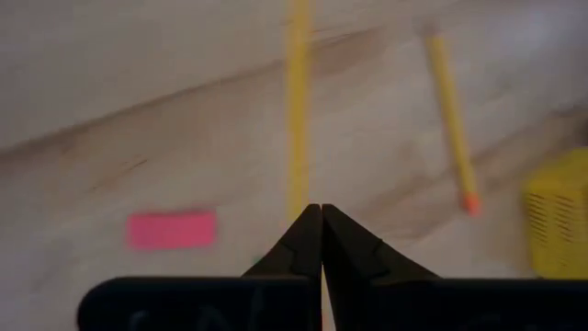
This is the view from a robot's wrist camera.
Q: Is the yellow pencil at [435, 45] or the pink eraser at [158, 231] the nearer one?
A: The pink eraser sits closer.
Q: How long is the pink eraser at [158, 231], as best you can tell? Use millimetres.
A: Roughly 50 millimetres.
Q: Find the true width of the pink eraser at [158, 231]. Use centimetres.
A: I'd estimate 2.1 centimetres.
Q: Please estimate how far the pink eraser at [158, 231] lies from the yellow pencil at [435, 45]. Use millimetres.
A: Close to 252 millimetres.
